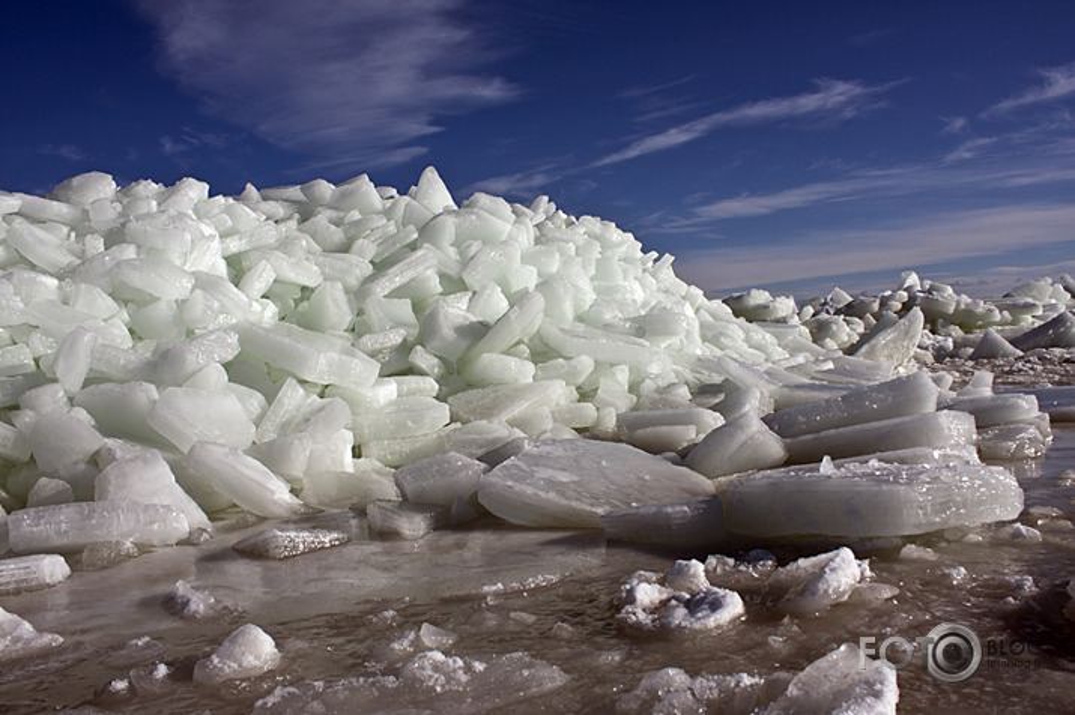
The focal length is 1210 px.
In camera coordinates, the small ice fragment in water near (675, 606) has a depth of 11 feet.
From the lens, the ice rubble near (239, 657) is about 10 feet away.
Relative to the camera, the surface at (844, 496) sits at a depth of 13 feet.
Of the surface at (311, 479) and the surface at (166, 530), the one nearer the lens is the surface at (166, 530).
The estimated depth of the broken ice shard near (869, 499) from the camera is 13 feet.
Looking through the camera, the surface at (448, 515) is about 16 feet away.
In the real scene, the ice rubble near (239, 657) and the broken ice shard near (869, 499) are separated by 7 feet, point to point.
